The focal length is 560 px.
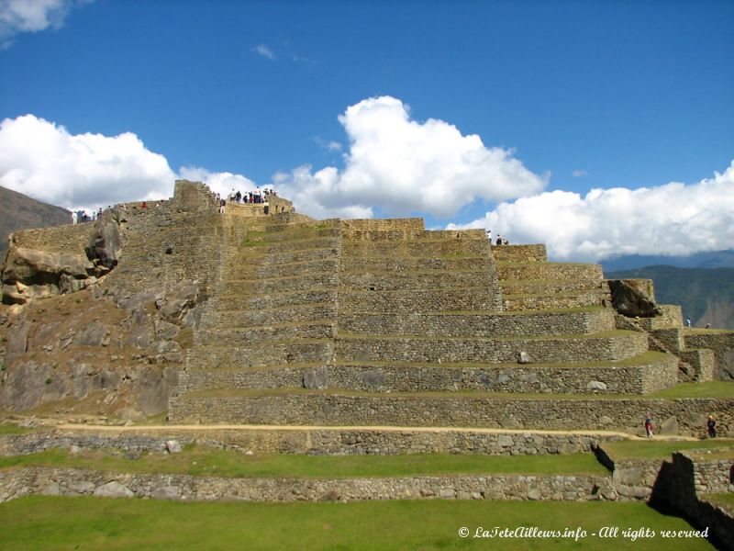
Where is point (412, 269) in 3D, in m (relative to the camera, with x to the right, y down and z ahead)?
(2.49, -0.33, 30.72)

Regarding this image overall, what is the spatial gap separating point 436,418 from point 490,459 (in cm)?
321

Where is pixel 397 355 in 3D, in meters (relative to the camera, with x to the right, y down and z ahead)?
(1.42, 3.72, 25.97)

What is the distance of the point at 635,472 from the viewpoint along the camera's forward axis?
1814 cm

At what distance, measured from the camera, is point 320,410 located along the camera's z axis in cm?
2423

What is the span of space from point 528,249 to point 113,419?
23.6 metres

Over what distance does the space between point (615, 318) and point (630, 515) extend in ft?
41.2

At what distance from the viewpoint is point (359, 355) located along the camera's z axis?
26297mm

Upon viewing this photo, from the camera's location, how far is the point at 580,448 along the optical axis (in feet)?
68.3

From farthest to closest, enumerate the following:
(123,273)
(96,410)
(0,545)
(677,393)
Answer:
(123,273), (96,410), (677,393), (0,545)

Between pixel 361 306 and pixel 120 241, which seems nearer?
pixel 361 306

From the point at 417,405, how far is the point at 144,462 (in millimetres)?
11217

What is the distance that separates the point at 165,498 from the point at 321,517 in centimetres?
655

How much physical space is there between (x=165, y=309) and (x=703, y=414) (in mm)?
26082

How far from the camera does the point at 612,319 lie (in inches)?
1062

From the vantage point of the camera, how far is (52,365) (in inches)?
1180

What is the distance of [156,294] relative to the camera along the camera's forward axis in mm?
32250

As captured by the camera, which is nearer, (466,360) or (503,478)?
(503,478)

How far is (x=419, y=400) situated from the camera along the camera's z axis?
925 inches

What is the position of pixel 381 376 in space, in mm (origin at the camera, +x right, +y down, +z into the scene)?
(633, 4475, 24984)

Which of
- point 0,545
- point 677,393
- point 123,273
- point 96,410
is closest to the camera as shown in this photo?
point 0,545

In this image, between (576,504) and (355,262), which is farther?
(355,262)

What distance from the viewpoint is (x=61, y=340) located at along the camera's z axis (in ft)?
103
